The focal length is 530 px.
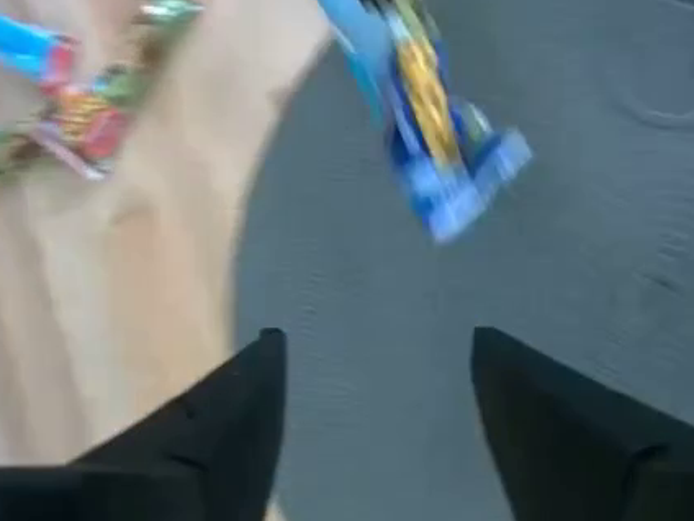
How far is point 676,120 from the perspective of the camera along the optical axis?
8.19 inches

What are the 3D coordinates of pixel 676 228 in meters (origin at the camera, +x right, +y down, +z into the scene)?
(0.126, -0.012, 0.204)

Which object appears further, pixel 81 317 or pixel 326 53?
pixel 81 317

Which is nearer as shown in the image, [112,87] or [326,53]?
[326,53]

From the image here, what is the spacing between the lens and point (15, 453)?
0.318 m

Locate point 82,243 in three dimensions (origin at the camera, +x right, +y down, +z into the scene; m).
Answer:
(-0.158, -0.010, 0.318)

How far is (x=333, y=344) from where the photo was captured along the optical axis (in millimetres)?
250

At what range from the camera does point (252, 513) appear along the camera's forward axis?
78 mm

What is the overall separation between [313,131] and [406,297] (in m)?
0.096

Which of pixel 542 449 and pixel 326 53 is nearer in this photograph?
pixel 542 449

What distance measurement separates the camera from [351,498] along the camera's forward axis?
23.8 cm

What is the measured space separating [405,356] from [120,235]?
0.181 metres

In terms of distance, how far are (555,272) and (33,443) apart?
307 mm

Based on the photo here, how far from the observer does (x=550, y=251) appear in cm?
22.0

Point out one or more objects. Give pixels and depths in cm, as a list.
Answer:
- bar (418, 87): 13.1 cm

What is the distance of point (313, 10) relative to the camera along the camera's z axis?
0.277 m

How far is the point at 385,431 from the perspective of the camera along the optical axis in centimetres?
23.6

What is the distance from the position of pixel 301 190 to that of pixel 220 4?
125 millimetres
